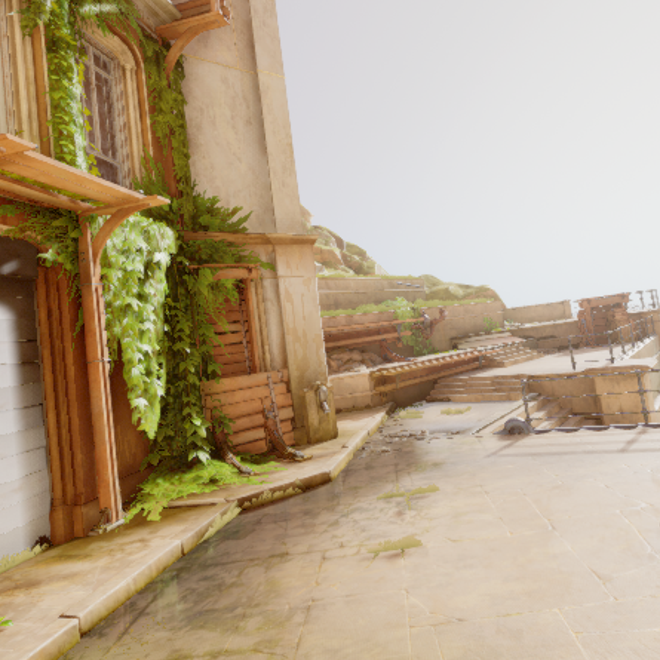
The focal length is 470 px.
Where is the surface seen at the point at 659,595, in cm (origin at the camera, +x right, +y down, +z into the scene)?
(254, 204, 352)

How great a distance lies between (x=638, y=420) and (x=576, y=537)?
859 centimetres

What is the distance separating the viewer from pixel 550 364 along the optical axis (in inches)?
611

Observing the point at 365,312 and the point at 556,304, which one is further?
the point at 556,304

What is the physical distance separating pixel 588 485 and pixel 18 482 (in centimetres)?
704

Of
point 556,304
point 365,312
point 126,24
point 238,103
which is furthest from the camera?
point 556,304

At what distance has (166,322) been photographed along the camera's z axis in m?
8.76

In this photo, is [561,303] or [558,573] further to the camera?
[561,303]

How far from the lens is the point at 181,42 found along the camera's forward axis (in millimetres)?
9394

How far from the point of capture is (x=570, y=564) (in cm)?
418

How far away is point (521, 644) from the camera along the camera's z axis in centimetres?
332

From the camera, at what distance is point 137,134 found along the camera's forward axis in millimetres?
9048

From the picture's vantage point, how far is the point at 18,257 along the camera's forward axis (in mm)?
6489

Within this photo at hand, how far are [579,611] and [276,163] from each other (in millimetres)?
9824

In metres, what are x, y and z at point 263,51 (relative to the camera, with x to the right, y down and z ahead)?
(-1.50, -6.46, 10.81)

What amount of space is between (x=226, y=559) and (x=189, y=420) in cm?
345

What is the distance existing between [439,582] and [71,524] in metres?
4.97

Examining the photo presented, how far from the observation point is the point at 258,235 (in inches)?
400

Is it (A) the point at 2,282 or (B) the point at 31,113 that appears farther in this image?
(B) the point at 31,113

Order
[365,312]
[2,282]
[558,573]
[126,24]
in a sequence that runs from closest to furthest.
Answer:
[558,573] < [2,282] < [126,24] < [365,312]

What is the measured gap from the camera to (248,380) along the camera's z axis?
9884 mm

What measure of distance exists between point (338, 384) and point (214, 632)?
32.6 ft

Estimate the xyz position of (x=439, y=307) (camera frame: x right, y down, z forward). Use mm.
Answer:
(4778, -1000, 19919)
